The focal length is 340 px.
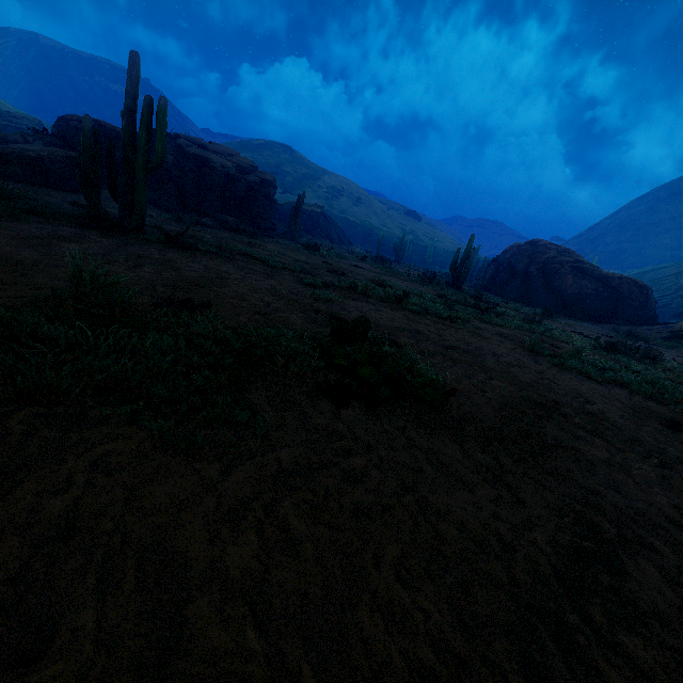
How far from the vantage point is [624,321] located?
67.6 feet

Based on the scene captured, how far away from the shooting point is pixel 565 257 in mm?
23672

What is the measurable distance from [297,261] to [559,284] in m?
19.1

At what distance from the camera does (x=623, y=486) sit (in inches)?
102

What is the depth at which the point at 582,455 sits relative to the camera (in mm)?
2910

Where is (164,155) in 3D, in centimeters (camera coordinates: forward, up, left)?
(792, 432, 410)

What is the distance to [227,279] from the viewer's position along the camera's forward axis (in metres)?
6.23

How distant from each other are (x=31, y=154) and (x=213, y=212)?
7.39 m

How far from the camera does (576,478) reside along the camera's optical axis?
2508 mm

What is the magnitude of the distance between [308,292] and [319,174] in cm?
7974

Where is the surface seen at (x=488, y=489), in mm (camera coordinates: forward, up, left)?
(2074, -898, -891)

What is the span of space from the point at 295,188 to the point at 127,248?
222 feet

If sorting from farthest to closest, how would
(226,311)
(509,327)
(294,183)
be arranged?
(294,183) > (509,327) > (226,311)

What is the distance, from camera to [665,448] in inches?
141

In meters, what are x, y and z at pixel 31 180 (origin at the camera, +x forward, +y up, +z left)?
(12.55, 5.90, 11.40)

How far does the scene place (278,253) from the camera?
12781 mm

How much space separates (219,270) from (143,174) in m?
3.53

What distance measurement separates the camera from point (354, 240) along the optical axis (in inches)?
2448

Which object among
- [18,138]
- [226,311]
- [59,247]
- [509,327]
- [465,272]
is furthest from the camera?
[18,138]

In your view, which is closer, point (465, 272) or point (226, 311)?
point (226, 311)

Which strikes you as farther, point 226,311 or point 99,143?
point 99,143

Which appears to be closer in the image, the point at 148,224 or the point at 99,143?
the point at 99,143

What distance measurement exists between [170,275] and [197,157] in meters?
17.7
